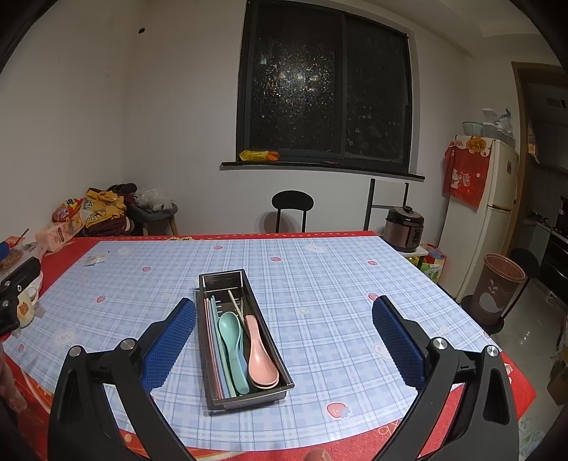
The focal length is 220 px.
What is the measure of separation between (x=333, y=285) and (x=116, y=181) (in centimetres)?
149.0

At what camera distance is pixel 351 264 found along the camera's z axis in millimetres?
570

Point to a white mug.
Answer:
(26, 305)

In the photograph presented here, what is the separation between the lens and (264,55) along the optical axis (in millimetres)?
1149

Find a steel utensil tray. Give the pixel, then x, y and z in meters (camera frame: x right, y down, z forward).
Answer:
(280, 371), at (-0.003, 0.171, 0.237)

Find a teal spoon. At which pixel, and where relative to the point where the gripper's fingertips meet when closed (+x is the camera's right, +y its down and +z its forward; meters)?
(231, 341), offset (-0.079, 0.124, 0.169)

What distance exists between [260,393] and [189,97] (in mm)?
1540

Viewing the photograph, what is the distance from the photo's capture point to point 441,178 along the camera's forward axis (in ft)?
5.13

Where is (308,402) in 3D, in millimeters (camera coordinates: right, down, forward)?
(34, 218, 224)

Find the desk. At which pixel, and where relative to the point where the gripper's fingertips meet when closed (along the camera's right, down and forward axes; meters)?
(355,291), offset (0.163, 0.088, 0.331)

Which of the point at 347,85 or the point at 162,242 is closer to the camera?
the point at 162,242

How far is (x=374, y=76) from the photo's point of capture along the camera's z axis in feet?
4.25

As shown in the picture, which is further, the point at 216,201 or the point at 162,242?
the point at 216,201

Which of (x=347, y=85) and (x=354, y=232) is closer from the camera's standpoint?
(x=354, y=232)

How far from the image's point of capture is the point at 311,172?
1424mm

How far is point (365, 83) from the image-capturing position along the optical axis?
51.98 inches

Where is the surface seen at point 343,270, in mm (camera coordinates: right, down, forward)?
(157, 88, 547)

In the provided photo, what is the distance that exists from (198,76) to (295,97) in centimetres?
69.3

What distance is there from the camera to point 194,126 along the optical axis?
1203 mm

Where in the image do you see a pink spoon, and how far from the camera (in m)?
(260,357), 0.264 m

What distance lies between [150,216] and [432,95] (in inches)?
91.78

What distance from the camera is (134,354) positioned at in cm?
5.8
